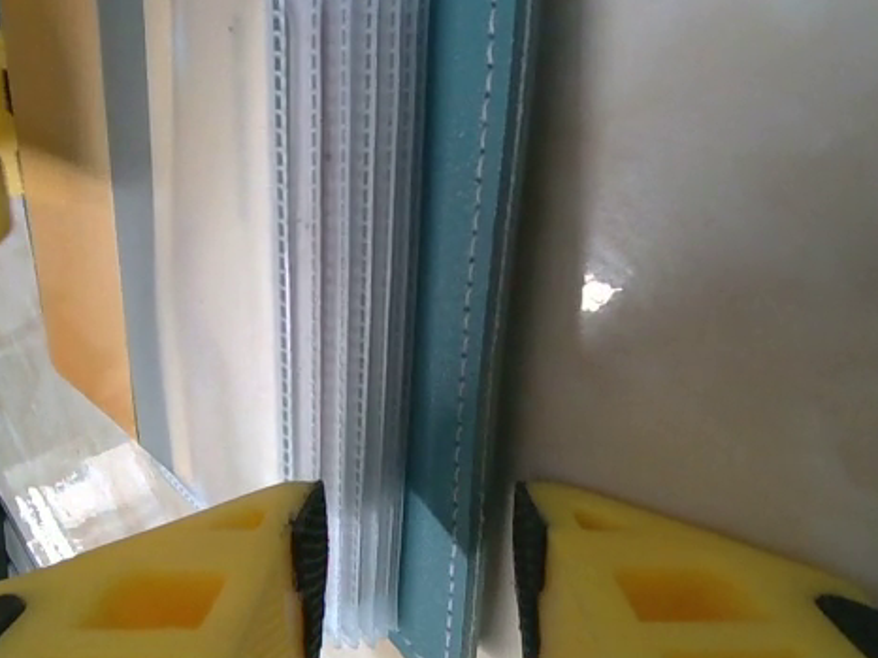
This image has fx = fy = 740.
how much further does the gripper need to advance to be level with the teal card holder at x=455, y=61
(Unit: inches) 0.4 inches
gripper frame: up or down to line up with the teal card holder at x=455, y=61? up
